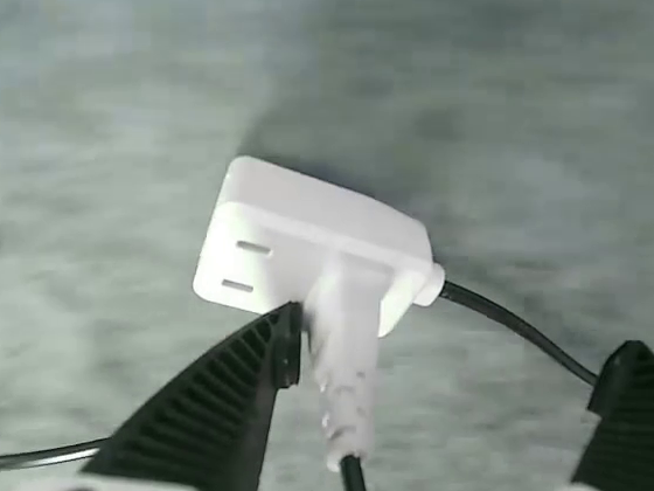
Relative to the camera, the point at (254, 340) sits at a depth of 0.110 m.
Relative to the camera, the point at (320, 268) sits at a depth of 0.120 m.
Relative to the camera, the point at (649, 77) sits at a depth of 0.103 m.
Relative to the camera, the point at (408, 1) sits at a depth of 0.098 m.
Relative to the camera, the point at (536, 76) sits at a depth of 0.104 m.
